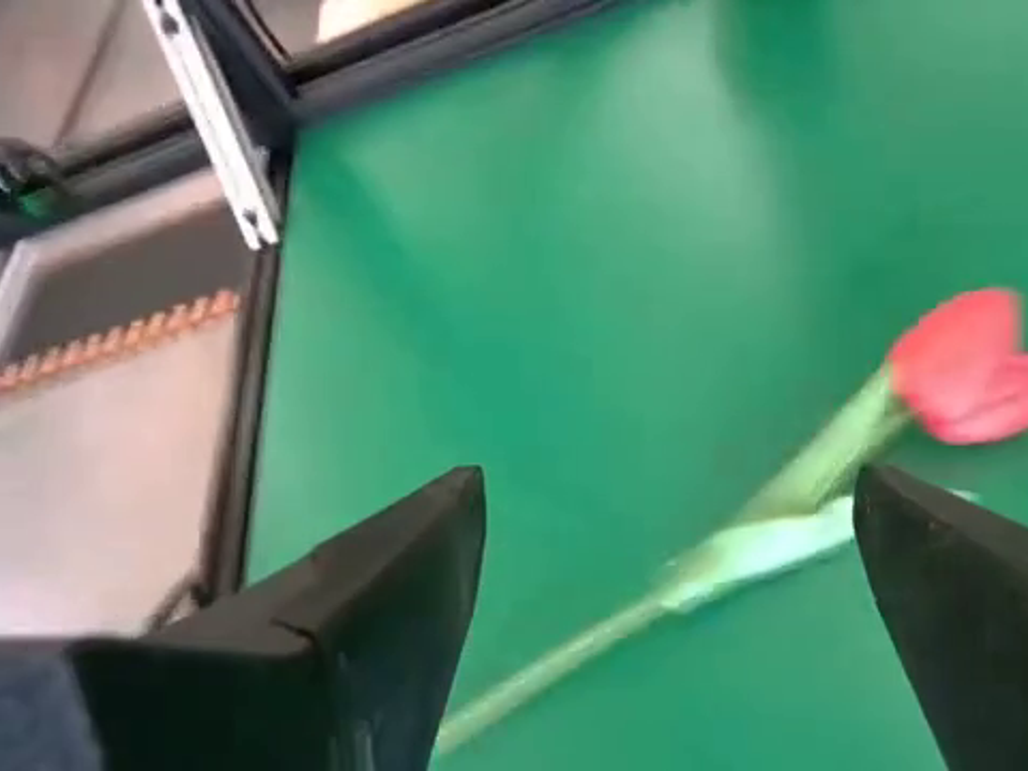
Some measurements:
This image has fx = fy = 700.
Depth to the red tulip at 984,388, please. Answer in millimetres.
The camera is 218 mm from the red tulip at 984,388.

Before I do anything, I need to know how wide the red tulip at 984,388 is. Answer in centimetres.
It measures about 3.9 cm.

